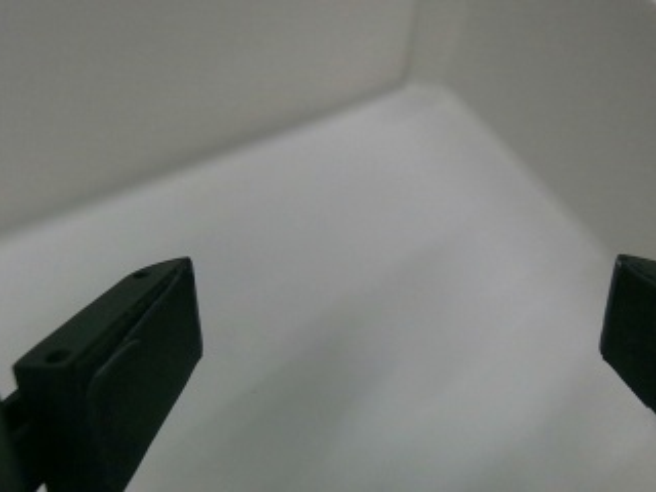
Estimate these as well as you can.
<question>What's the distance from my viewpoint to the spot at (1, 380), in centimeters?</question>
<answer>about 14.2cm</answer>
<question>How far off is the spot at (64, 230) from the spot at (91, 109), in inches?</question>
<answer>about 1.8in</answer>
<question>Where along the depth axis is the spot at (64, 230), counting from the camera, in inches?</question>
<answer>about 6.6in</answer>
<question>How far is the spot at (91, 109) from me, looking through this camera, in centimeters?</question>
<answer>about 15.6cm</answer>
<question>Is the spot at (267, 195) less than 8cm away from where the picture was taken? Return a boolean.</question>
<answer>false</answer>
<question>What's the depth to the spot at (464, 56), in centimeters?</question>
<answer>about 19.5cm</answer>
